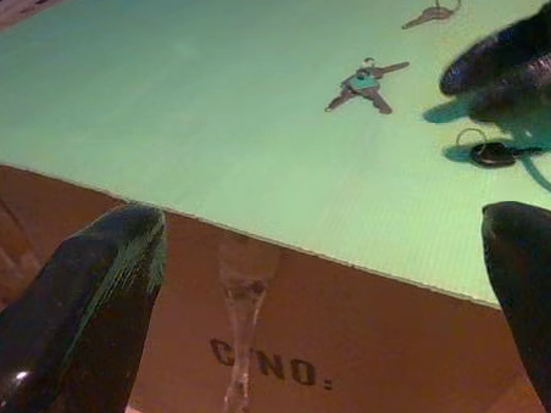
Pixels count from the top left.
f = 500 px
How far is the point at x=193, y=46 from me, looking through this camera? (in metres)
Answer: Approx. 0.439 metres.
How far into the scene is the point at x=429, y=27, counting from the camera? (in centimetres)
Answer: Approx. 42.3 centimetres.
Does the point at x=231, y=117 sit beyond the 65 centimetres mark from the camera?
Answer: No.
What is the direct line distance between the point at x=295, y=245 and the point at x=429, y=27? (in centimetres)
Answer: Approx. 27.5 centimetres.
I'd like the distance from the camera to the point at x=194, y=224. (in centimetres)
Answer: Approx. 28.1 centimetres.
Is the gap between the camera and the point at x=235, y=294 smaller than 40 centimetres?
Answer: Yes.
